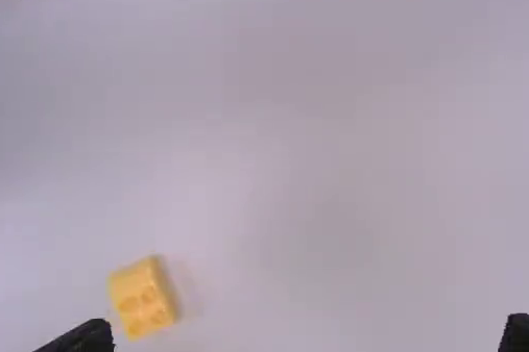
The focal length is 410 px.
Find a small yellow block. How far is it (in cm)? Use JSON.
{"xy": [142, 300], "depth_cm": 26.7}
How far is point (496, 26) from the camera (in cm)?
30.3
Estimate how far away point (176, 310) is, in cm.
28.7
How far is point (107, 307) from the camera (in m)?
0.285
